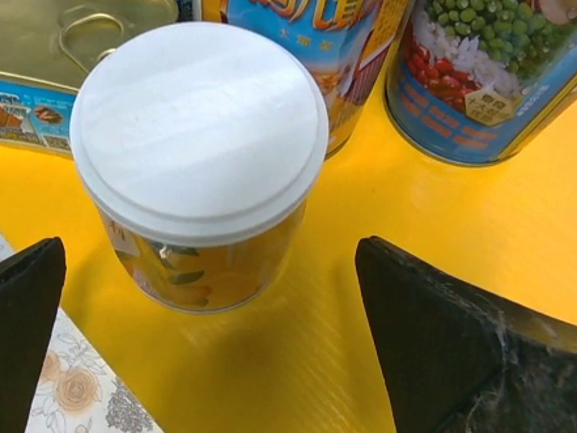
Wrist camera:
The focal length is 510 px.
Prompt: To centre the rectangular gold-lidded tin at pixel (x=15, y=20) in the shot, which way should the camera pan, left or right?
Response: Left.

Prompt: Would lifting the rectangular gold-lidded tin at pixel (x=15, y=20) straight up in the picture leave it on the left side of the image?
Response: Yes.

